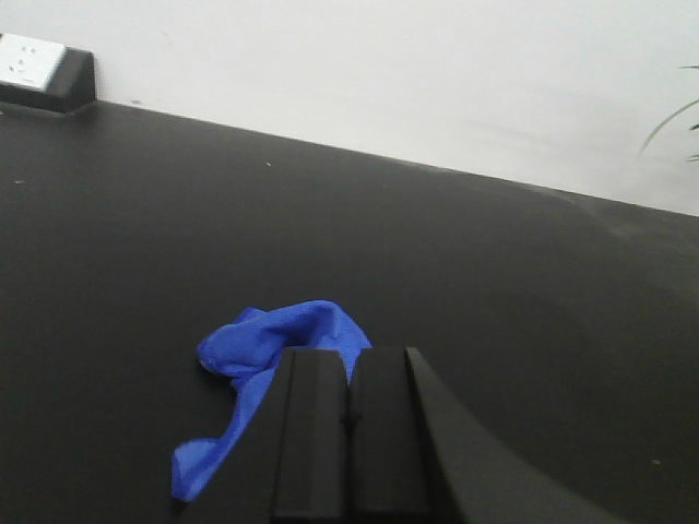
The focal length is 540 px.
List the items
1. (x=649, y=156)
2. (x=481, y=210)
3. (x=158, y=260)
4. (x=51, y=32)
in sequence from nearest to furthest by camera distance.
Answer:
(x=158, y=260) < (x=481, y=210) < (x=51, y=32) < (x=649, y=156)

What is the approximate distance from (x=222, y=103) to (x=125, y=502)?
2.089 feet

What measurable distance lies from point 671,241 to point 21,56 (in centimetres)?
90.5

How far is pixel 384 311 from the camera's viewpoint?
457 millimetres

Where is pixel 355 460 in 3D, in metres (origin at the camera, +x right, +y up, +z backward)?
(0.001, -0.033, -0.084)

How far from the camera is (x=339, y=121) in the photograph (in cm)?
81.5

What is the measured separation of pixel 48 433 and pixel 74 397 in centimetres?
2.8

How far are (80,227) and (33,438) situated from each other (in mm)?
236

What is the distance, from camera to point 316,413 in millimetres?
91

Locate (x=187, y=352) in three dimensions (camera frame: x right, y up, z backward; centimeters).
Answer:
(-11.0, -7.3, -36.9)

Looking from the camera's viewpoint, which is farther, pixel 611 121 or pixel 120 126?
pixel 611 121

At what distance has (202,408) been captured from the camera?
0.329 metres

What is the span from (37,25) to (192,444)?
27.74 inches

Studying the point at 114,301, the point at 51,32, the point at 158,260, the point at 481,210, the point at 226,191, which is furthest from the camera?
the point at 51,32

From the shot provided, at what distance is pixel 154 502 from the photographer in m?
0.272

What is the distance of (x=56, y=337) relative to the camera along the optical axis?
0.358 meters

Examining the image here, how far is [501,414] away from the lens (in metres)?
0.375

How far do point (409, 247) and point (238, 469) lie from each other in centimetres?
50.2

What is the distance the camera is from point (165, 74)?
787 millimetres

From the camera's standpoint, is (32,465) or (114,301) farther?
(114,301)

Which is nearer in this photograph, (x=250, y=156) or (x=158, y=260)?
(x=158, y=260)

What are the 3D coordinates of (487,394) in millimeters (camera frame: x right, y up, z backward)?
(98, -107, -390)

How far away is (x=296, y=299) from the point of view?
0.448m
